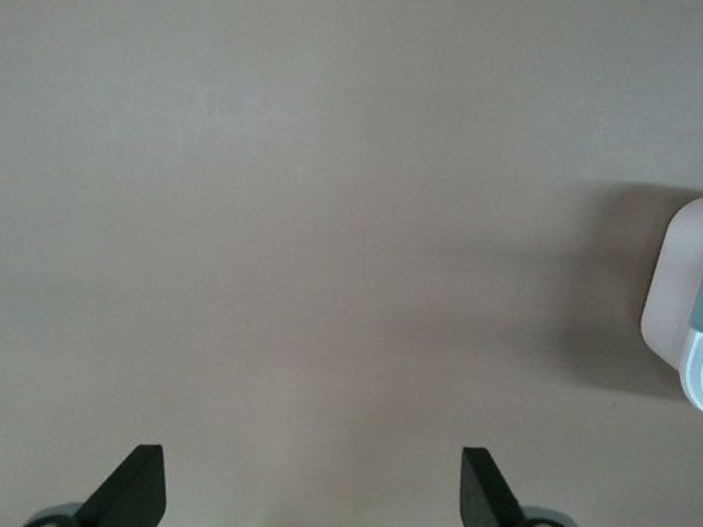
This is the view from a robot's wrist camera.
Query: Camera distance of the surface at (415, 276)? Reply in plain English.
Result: Its depth is about 621 mm.
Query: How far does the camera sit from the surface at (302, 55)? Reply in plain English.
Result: Maybe 579 mm.
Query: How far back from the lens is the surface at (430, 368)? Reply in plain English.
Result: Maybe 642 mm.
